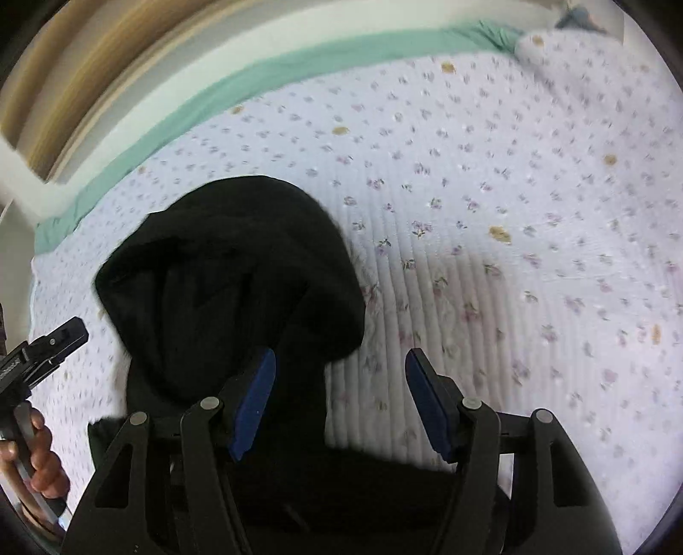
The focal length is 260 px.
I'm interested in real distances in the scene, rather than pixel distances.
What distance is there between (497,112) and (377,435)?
0.400 meters

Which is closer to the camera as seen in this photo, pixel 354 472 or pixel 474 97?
pixel 354 472

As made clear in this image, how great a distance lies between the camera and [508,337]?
0.173m

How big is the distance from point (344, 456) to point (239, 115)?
1.649ft

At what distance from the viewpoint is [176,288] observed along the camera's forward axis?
0.233 metres

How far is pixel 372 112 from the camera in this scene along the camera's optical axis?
29.9 cm

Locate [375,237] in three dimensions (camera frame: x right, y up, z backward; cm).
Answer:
(3.3, 4.3, -24.0)

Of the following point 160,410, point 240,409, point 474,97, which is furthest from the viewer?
point 474,97

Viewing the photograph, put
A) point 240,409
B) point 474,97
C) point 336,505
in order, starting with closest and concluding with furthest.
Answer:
point 240,409, point 336,505, point 474,97

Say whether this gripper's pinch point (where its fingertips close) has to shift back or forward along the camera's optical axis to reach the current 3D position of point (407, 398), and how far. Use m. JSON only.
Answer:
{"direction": "forward", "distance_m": 0.050}

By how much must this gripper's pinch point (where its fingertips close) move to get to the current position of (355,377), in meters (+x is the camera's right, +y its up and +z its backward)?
(0.011, -0.036, -0.067)

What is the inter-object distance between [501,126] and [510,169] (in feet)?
0.267

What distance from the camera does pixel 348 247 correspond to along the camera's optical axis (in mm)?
244

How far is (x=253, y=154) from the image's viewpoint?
33.1 centimetres

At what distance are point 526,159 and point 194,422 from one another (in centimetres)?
36.1

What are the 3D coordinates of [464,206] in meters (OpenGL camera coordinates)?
(0.120, 0.075, -0.226)

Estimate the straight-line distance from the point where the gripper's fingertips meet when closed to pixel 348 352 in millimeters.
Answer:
74

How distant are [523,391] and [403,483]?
0.114m

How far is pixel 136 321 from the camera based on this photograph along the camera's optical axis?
0.744ft

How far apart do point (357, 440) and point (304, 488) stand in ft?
0.188

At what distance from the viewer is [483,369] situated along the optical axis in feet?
0.561

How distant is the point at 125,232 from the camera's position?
0.385m

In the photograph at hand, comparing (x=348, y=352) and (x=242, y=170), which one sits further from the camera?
(x=242, y=170)

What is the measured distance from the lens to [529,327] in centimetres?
16.9

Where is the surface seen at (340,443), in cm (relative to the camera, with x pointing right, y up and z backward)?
(0.0, -12.4, -17.6)

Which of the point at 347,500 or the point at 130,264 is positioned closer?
the point at 347,500

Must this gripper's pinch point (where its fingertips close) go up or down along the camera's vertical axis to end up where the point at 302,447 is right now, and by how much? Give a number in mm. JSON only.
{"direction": "down", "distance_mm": 87}
